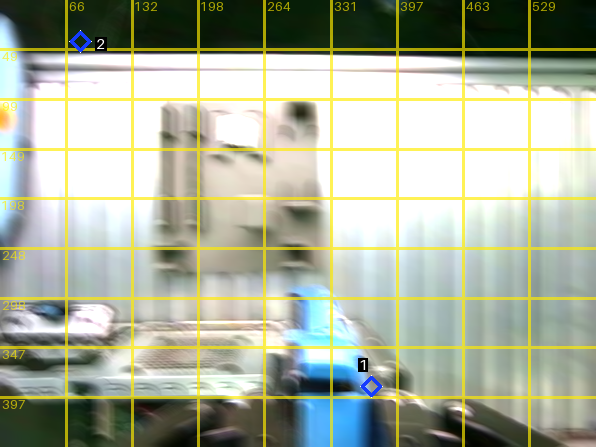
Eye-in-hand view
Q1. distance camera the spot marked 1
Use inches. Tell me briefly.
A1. Roughly 4.8 inches from the viewpoint.

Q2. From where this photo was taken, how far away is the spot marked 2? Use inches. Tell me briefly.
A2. It's about 49.0 inches away.

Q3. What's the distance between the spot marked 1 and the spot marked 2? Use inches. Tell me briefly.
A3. Approximately 60.1 inches.

